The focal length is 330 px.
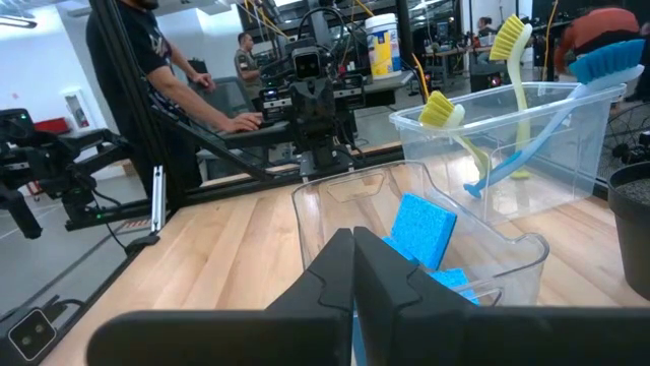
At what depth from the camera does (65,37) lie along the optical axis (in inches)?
176.37

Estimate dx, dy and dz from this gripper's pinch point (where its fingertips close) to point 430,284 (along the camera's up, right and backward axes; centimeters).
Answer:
(-0.2, 1.2, 4.2)

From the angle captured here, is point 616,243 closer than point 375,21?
Yes

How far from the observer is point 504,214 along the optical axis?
17.78 inches

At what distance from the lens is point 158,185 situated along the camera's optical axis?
2.362 ft

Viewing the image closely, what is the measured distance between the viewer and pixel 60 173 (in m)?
0.72

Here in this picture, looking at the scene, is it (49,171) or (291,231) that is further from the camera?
(49,171)

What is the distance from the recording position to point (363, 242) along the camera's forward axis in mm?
90

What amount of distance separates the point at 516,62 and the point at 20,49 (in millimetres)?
5982

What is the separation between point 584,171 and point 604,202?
4.8cm

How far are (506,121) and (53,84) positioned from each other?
233.26 inches

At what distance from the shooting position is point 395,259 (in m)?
0.08

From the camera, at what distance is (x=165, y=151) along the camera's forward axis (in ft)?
2.39

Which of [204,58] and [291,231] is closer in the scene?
[291,231]

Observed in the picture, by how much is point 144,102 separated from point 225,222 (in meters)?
0.31

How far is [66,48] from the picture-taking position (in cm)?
450.6

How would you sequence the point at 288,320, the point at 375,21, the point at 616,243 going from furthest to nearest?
the point at 375,21 → the point at 616,243 → the point at 288,320

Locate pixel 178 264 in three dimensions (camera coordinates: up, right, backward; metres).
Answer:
(-0.126, -0.227, -0.516)

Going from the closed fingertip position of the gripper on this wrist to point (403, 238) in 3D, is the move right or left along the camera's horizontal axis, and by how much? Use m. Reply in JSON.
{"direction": "right", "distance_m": 0.088}

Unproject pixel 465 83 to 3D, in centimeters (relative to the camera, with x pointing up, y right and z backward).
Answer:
(173.1, 245.6, -560.4)

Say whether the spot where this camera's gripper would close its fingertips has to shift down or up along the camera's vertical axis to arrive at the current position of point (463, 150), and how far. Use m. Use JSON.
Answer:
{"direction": "up", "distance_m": 0.061}

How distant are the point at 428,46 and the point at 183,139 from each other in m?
5.82

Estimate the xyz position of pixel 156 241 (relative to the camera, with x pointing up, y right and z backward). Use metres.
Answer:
(-0.106, -0.312, -0.616)

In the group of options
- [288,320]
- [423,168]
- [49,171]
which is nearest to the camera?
[288,320]

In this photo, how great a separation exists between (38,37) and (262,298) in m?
5.85

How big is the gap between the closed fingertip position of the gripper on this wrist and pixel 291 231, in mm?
443

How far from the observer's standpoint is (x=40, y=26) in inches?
171.33
